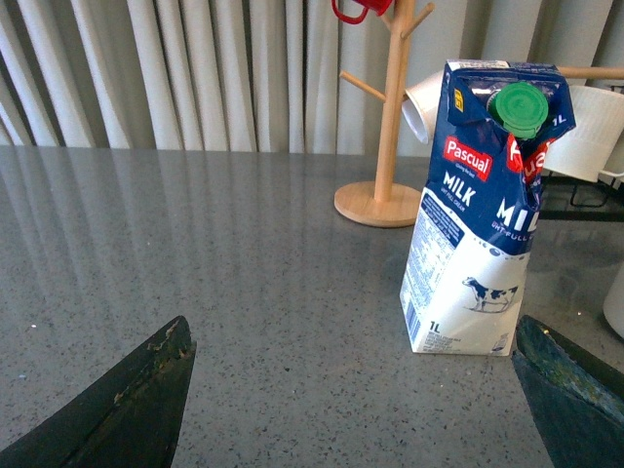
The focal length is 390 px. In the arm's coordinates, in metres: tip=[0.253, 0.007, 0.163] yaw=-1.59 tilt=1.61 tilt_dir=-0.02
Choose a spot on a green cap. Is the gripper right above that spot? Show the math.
Green cap: pixel (519, 106)
Where the gripper would land: below the picture
Offset right in the picture ≈ 0.106 m
Offset up in the picture ≈ 0.147 m
Picture right, in the arm's axes = (cos(yaw), sin(yaw)) = (cos(-1.59), sin(-1.59)) = (-0.019, -1.000)
Picture up, in the arm's axes = (-sin(yaw), cos(yaw)) = (1.000, -0.019)
Move = offset right × picture right + offset up × picture up = 0.106 × (-0.019, -1.000) + 0.147 × (1.000, -0.019) = (0.145, -0.109) m
New position = tip + move = (0.253, 0.007) + (0.145, -0.109) = (0.398, -0.102) m
Length of the move = √(0.145² + (-0.109)²) = 0.181 m
Lined up (within 0.02 m)? 0.181 ≥ 0.02, so no
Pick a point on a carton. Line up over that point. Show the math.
Carton: pixel (462, 288)
Where the gripper would land: below the picture
Offset right in the picture ≈ 0.092 m
Offset up in the picture ≈ 0.128 m
Picture right, in the arm's axes = (cos(yaw), sin(yaw)) = (cos(-1.59), sin(-1.59)) = (-0.019, -1.000)
Picture up, in the arm's axes = (-sin(yaw), cos(yaw)) = (1.000, -0.019)
Move = offset right × picture right + offset up × picture up = 0.092 × (-0.019, -1.000) + 0.128 × (1.000, -0.019) = (0.126, -0.094) m
New position = tip + move = (0.253, 0.007) + (0.126, -0.094) = (0.379, -0.087) m
Length of the move = √(0.126² + (-0.094)²) = 0.157 m
Lined up before the move (within 0.02 m)? 0.157 ≥ 0.02, so no
